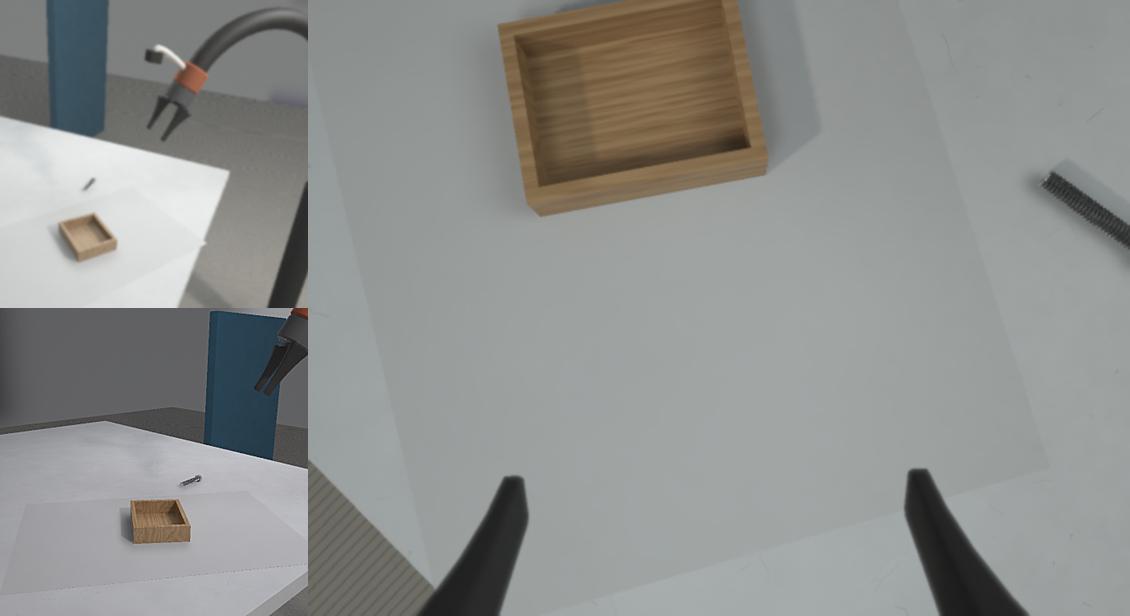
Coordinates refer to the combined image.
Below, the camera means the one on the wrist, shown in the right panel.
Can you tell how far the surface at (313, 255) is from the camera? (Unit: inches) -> 14.9 inches
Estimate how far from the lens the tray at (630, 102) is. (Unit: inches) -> 15.0 inches
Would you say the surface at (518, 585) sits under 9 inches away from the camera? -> No
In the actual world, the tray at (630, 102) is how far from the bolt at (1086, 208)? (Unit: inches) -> 8.8 inches
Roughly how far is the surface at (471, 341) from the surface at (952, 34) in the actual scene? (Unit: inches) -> 11.0 inches
